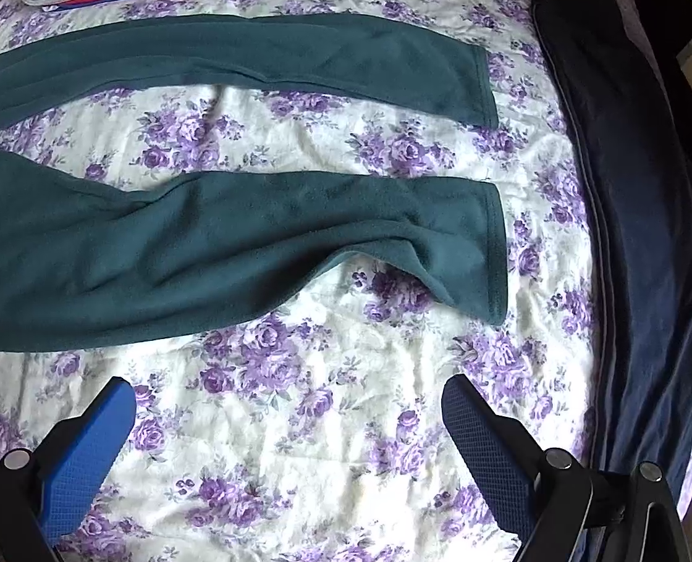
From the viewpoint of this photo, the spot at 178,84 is 24 cm away.
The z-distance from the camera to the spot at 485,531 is 20 cm.
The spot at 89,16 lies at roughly 24 cm from the camera.
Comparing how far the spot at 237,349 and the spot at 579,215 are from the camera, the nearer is the spot at 237,349.
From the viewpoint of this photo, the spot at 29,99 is 21 cm away.
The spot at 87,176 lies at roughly 21 cm from the camera.
